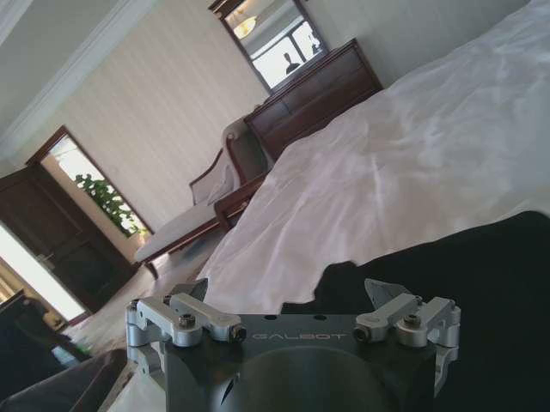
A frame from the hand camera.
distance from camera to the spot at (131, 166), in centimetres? ~399.8cm
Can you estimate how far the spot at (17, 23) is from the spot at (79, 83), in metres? ~0.965m
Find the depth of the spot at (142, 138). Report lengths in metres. ~3.823m
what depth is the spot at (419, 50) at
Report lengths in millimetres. ~2956mm
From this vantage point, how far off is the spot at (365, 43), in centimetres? ~303.4cm
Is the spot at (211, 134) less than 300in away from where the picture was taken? yep
